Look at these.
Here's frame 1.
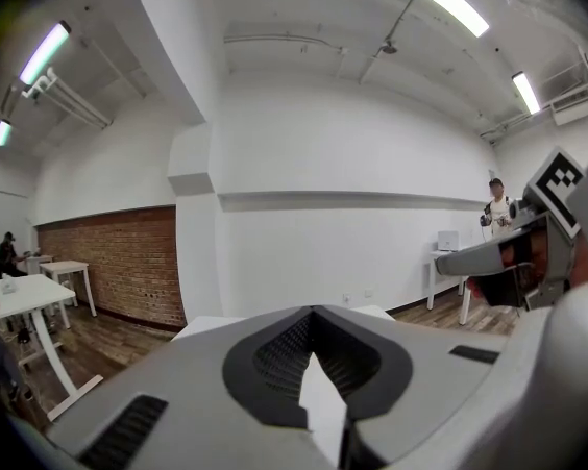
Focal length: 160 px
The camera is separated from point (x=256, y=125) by 121 centimeters.
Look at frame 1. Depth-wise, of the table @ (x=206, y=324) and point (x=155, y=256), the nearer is the table @ (x=206, y=324).
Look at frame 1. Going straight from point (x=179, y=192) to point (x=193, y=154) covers 32 centimeters.
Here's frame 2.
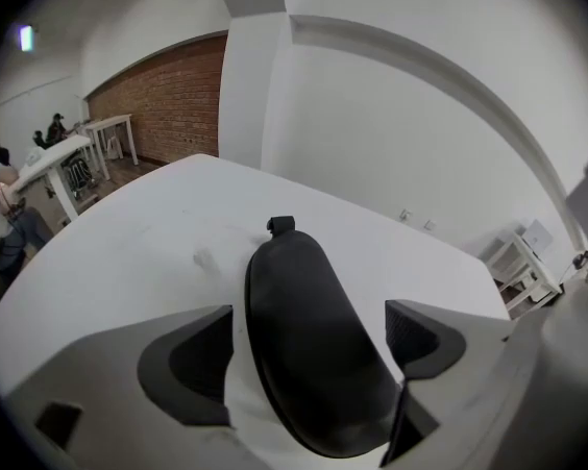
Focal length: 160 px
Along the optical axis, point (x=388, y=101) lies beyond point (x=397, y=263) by 44 centimeters.
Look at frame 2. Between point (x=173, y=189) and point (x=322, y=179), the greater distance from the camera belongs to point (x=322, y=179).
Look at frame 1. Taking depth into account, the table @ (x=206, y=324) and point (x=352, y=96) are 230 centimeters apart.
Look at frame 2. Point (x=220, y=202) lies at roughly 23 centimeters from the camera.
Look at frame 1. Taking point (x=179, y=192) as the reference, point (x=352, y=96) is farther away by 25 centimeters.
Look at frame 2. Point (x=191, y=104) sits 89 centimeters from the camera.
